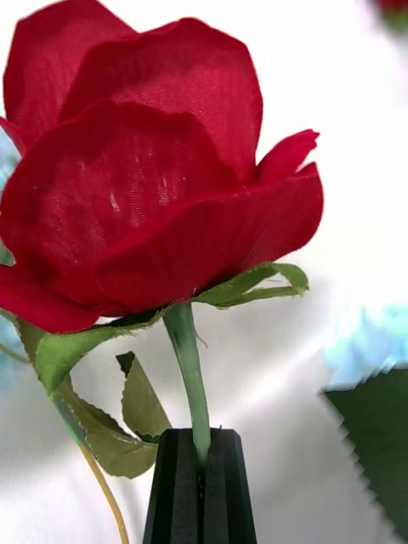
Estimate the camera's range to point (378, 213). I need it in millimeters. 203 millimeters
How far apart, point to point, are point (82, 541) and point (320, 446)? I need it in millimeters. 125 millimeters
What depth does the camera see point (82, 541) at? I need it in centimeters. 15.4 centimeters
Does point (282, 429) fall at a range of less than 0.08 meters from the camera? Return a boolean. false
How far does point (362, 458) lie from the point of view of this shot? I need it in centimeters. 10.9 centimeters
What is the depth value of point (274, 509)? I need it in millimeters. 166 millimeters
